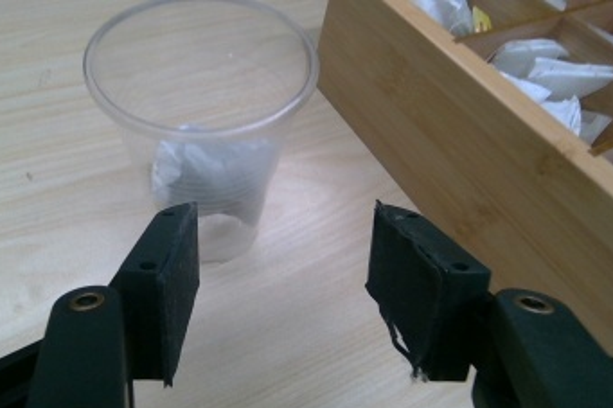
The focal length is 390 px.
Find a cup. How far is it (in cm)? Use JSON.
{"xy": [202, 67], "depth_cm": 15.4}
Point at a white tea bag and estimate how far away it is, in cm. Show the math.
Location: (567, 78)
Opposite edges: (570, 96), (574, 64)
Size in pixels = √((574 - 570)² + (96 - 64)²) = 32 px
Physical size ≈ 1.4 cm
Depth = focal length · physical size / size in pixels = 390 · 1.4 / 32 = 17.1 cm
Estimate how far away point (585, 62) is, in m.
0.185
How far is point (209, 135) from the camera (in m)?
0.107
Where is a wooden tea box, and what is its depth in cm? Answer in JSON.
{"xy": [522, 191], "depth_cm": 15.2}
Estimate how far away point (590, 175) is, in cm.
12.9
